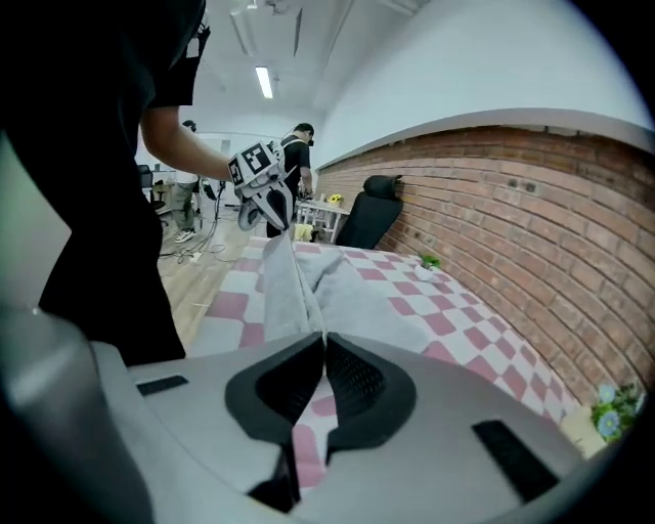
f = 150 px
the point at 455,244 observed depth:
57 centimeters
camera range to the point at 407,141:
85 centimeters
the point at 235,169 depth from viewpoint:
25 centimeters
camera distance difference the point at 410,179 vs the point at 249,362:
79 centimeters
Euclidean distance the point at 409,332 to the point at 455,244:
57 centimeters
